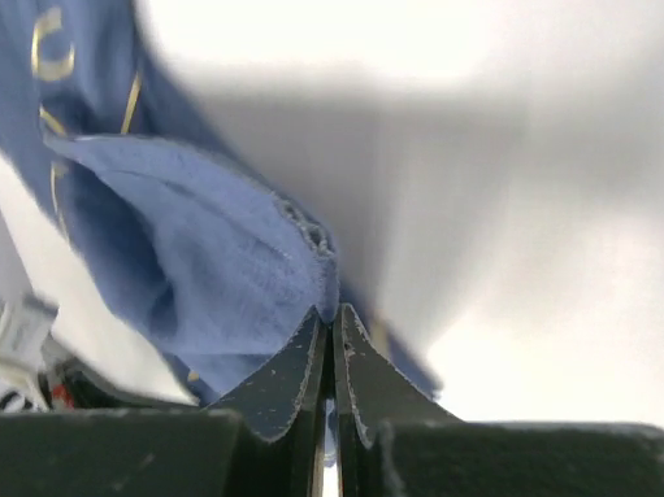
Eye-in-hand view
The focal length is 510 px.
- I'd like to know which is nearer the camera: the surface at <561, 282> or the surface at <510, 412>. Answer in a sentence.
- The surface at <561, 282> is closer.
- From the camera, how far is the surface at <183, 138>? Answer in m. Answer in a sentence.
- The surface at <183, 138> sits about 0.273 m away.
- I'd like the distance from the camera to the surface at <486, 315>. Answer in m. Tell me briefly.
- Estimated at 0.200 m.
